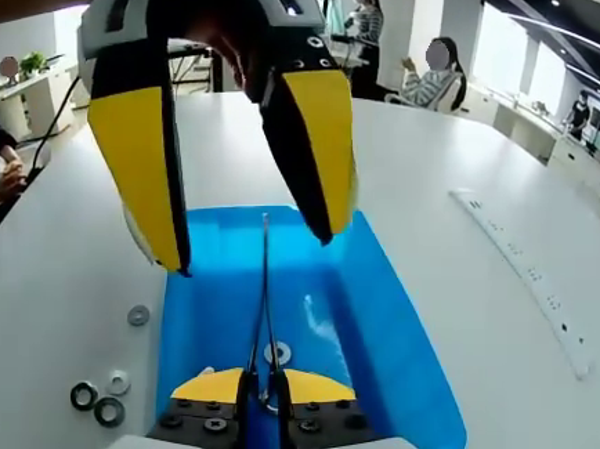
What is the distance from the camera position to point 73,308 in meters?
0.156

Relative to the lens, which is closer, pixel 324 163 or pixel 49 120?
pixel 324 163

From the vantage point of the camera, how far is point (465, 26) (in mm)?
2928

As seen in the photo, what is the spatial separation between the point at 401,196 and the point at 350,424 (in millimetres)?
296

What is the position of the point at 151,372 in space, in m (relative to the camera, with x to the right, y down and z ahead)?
(-0.084, 0.086, 0.137)

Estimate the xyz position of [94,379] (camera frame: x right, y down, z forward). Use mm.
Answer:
(-119, 91, 123)

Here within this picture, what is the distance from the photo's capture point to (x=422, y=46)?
325.8cm

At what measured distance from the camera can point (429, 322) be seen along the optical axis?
19.3 cm

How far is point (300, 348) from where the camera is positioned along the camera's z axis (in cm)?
16.5

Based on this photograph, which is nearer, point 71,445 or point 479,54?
point 71,445

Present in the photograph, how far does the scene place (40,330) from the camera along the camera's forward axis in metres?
0.133

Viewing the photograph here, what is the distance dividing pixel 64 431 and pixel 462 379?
0.251 metres

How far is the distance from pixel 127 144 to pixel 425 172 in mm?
411

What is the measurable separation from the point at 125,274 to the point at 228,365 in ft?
0.360

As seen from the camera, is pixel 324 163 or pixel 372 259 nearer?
pixel 324 163

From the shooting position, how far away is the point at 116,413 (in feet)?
0.363

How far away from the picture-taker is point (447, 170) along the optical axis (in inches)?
16.56

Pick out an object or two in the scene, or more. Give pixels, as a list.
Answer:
- tweezers (264,296)
